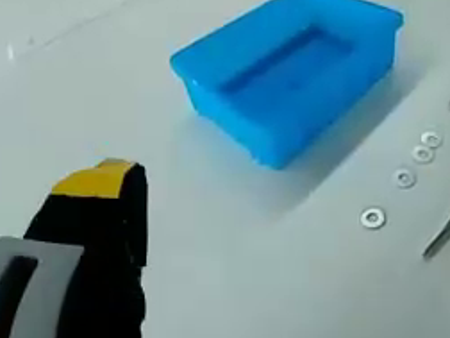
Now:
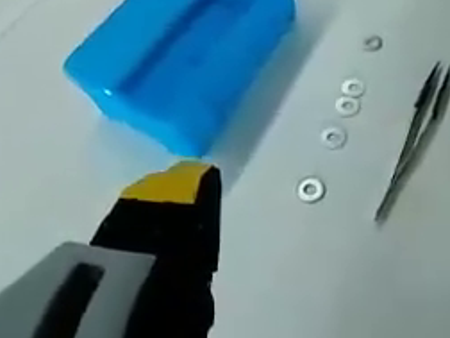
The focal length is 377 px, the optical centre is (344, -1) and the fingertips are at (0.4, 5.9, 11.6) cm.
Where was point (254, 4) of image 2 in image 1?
[357, 47]
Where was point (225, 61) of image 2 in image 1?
[323, 92]
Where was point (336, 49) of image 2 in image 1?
[423, 103]
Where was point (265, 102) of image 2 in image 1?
[349, 135]
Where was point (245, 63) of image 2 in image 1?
[340, 98]
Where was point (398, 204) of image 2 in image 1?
[448, 245]
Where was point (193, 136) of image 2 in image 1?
[280, 150]
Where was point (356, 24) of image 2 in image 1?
[445, 84]
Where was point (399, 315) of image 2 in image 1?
out of view
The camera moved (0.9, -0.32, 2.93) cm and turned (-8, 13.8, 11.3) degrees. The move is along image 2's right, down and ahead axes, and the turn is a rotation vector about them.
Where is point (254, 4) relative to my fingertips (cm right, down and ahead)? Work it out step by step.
Same point in image 1: (357, 47)
Lens distortion: too large to triangulate
Depth ≈ 25.0 cm
Right of the camera = (x - centre x) × depth / focal length = (254 - 344) × 25.0 / 377 = -6.0 cm
Down from the camera = (y - centre y) × depth / focal length = (4 - (-1)) × 25.0 / 377 = 0.3 cm
From the fingertips = (right, down, depth) - fingertips = (-6.0, 0.3, 25.0) - (0.4, 5.9, 11.6) = (-6.4, -5.6, 13.4) cm
Between the fingers? no
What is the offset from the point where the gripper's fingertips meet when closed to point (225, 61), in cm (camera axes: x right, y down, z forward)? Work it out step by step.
Same point in image 1: (323, 92)
Lens distortion: too large to triangulate
Depth ≈ 22.8 cm
Right of the camera ≈ -7.5 cm
Down from the camera ≈ 3.9 cm
From the fingertips = (right, down, depth) - fingertips = (-7.5, 3.9, 22.8) - (0.4, 5.9, 11.6) = (-7.9, -2.0, 11.2) cm
Between the fingers? no
